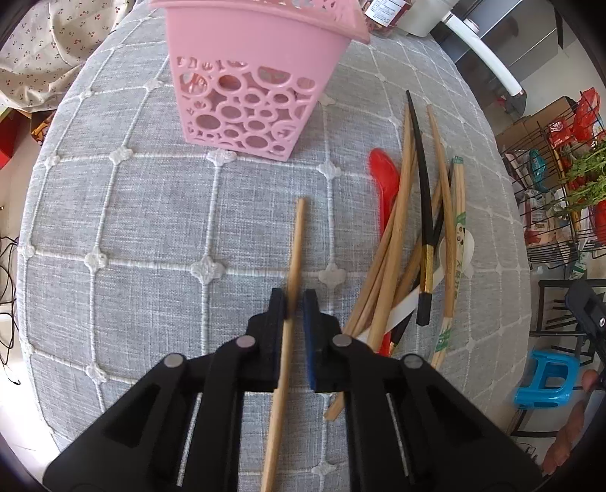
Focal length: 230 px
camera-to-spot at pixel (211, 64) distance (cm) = 7.1
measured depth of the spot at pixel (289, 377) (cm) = 11.5
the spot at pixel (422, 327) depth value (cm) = 14.3
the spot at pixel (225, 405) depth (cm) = 4.8
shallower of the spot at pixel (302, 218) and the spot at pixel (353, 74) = spot at pixel (302, 218)
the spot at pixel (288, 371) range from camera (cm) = 11.5
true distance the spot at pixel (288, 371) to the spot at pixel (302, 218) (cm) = 8.9
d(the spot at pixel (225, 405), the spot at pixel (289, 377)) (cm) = 7.7
